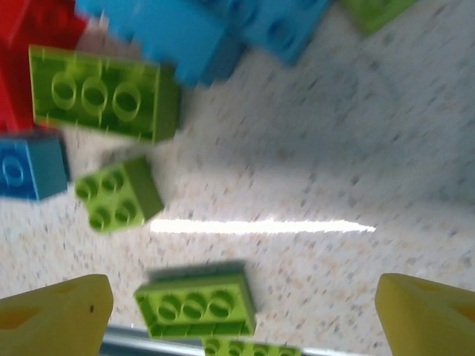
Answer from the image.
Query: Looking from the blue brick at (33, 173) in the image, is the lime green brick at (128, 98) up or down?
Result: up
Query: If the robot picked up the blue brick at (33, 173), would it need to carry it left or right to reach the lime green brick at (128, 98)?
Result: right
